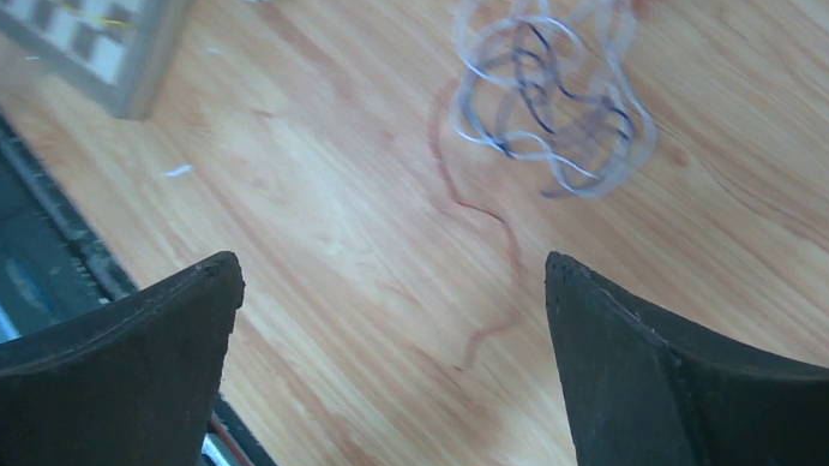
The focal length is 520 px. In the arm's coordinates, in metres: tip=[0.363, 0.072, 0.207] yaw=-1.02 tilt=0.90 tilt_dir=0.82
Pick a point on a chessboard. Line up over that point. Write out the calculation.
Chessboard: at (89, 5)
Where the gripper would land: (500, 225)
Error right in the picture ≈ -0.346 m
Error up in the picture ≈ 0.186 m
Picture right, in the arm's axes = (cos(yaw), sin(yaw)) = (cos(-1.02), sin(-1.02)) = (0.523, -0.852)
Picture up, in the arm's axes = (-sin(yaw), cos(yaw)) = (0.852, 0.523)
Move = error right * picture right + error up * picture up = -0.346 * (0.523, -0.852) + 0.186 * (0.852, 0.523) = (-0.022, 0.392) m
Target = tip + move = (0.363, 0.072) + (-0.022, 0.392) = (0.341, 0.464) m
Distance to move = sqrt((-0.022)^2 + 0.392^2) = 0.393 m
Lined up already (within 0.02 m)? 0.393 >= 0.02, so no
